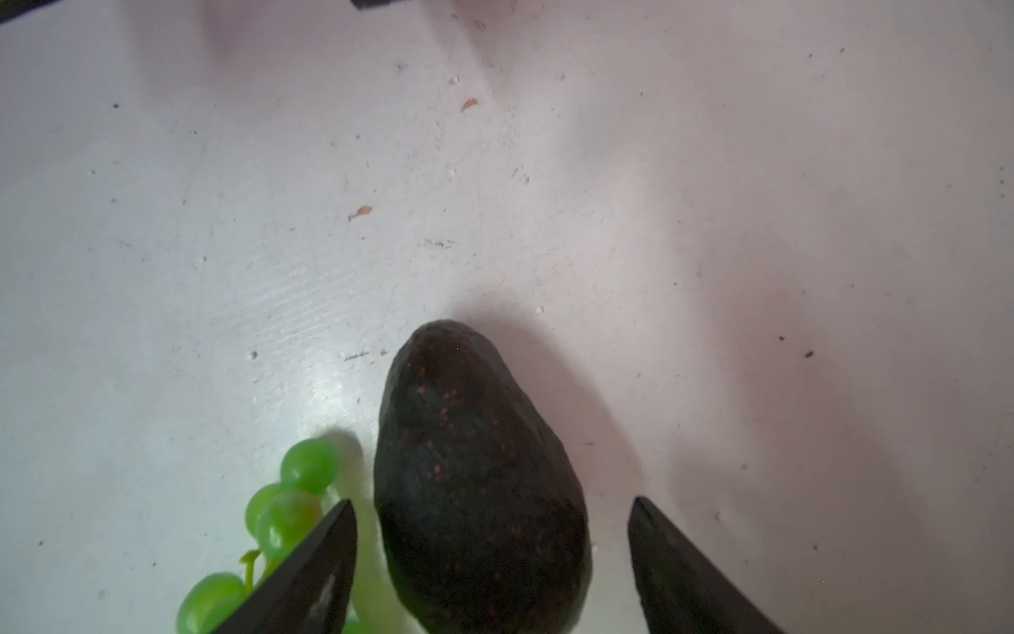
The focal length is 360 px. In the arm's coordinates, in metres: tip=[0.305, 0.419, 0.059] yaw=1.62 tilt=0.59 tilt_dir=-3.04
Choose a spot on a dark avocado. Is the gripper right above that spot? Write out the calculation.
Dark avocado: pixel (476, 482)
Going straight down, the gripper lands at: (493, 515)
Error right in the image ≈ -0.003 m
Error up in the image ≈ 0.012 m
Image right, in the arm's axes = (cos(yaw), sin(yaw)) = (cos(1.62), sin(1.62)) = (-0.049, 0.999)
Image up, in the arm's axes = (-sin(yaw), cos(yaw)) = (-0.999, -0.049)
Move = error right · image right + error up · image up = -0.003 · (-0.049, 0.999) + 0.012 · (-0.999, -0.049) = (-0.012, -0.004) m
Goal = tip + move = (0.305, 0.419) + (-0.012, -0.004) = (0.293, 0.415) m
Distance to move = √((-0.012)² + (-0.004)²) = 0.013 m
Lined up (within 0.02 m)? 0.013 < 0.02, so yes
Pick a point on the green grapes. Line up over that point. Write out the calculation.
Green grapes: pixel (297, 495)
Going straight down, the gripper lands at: (493, 515)
Error right in the image ≈ -0.062 m
Error up in the image ≈ 0.000 m
Image right, in the arm's axes = (cos(yaw), sin(yaw)) = (cos(1.62), sin(1.62)) = (-0.049, 0.999)
Image up, in the arm's axes = (-sin(yaw), cos(yaw)) = (-0.999, -0.049)
Move = error right · image right + error up · image up = -0.062 · (-0.049, 0.999) + 0.000 · (-0.999, -0.049) = (0.003, -0.062) m
Goal = tip + move = (0.305, 0.419) + (0.003, -0.062) = (0.308, 0.357) m
Distance to move = √(0.003² + (-0.062)²) = 0.062 m
Lined up before the move (within 0.02 m)? 0.062 ≥ 0.02, so no
